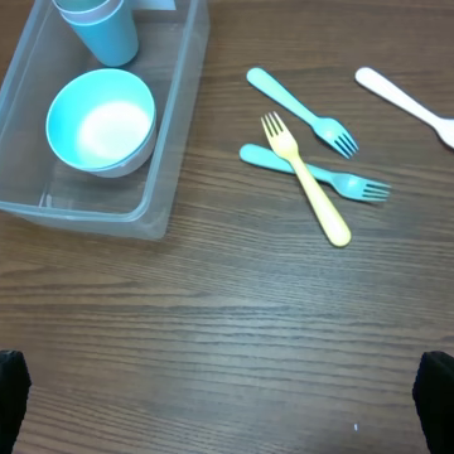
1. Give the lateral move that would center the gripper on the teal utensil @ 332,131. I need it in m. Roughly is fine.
0.12 m right
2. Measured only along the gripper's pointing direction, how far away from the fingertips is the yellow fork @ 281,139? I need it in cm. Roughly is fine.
37 cm
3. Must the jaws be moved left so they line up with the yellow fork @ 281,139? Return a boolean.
False
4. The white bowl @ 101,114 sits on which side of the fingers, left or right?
Left
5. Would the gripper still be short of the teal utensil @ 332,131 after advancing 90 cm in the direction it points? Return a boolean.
False
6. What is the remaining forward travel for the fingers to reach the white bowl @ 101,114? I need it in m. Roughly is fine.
0.42 m
